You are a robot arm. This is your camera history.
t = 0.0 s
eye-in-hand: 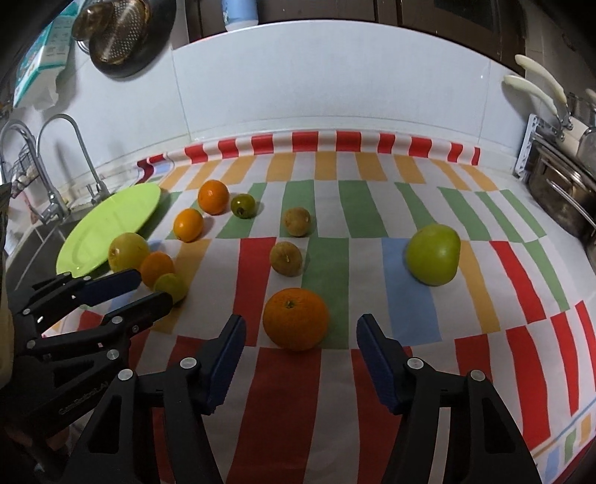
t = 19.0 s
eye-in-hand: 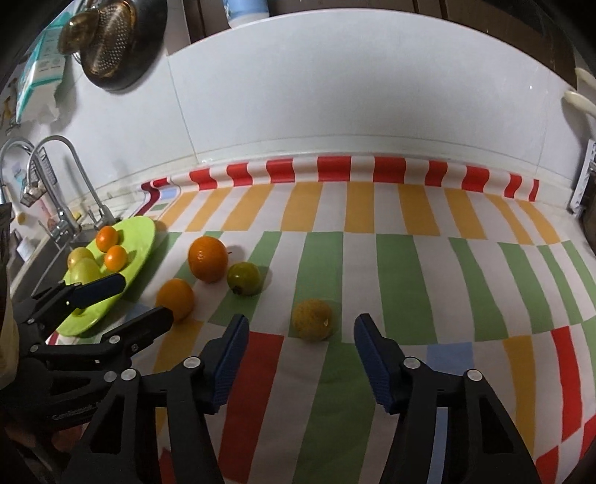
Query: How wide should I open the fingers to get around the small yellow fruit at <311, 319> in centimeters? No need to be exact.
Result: 3
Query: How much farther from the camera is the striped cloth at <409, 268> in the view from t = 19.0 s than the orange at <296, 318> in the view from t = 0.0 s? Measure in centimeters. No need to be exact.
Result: 5
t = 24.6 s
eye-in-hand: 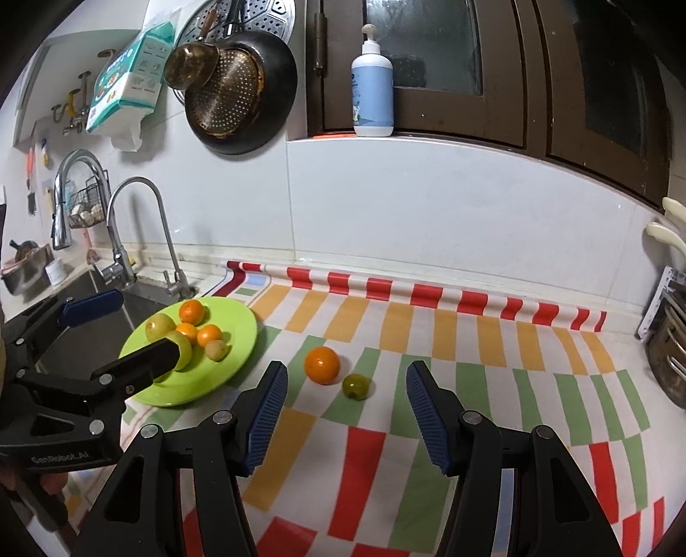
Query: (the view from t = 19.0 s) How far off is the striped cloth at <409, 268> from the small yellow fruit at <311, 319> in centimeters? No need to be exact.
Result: 10
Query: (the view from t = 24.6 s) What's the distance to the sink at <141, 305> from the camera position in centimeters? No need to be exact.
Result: 46
